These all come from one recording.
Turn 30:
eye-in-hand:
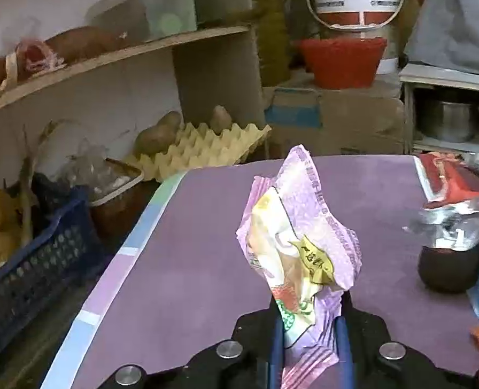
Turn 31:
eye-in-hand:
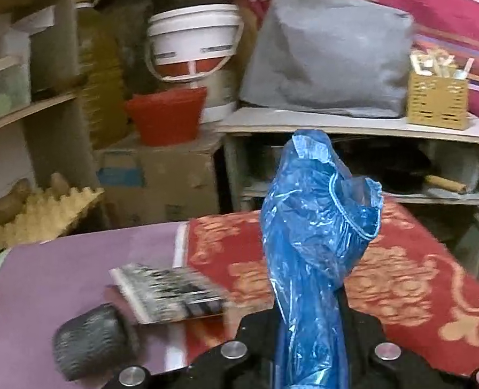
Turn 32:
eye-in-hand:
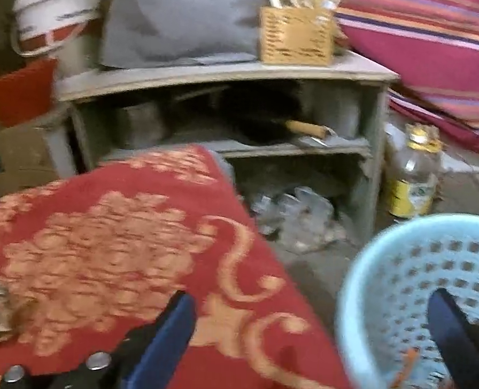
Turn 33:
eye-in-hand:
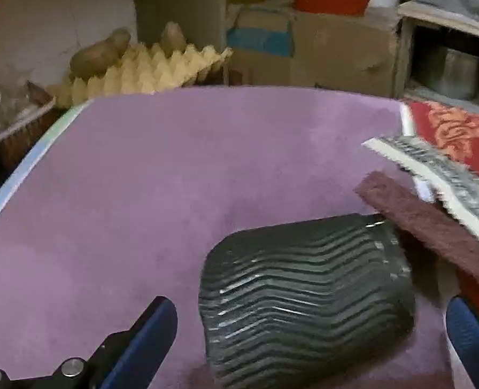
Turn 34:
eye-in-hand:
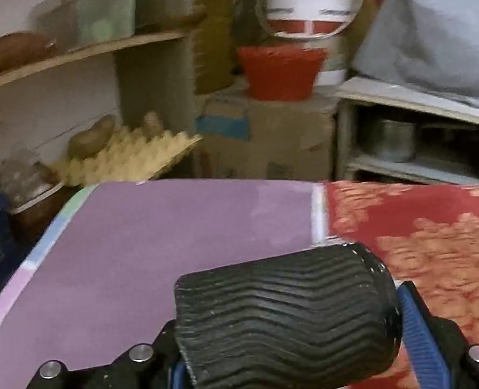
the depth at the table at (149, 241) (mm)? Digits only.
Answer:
370
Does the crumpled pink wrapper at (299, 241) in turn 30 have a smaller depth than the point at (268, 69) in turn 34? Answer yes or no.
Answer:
Yes
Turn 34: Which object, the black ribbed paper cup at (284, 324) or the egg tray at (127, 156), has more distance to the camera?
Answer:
egg tray
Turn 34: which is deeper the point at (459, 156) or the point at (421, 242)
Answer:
point at (459, 156)
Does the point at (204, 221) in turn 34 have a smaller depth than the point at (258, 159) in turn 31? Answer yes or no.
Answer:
Yes
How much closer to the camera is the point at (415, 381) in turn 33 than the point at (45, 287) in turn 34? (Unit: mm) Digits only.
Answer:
203
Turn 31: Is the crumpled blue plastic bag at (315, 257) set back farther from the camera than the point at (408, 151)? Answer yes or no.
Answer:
No
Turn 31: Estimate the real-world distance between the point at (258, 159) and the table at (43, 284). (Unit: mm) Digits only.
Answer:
680
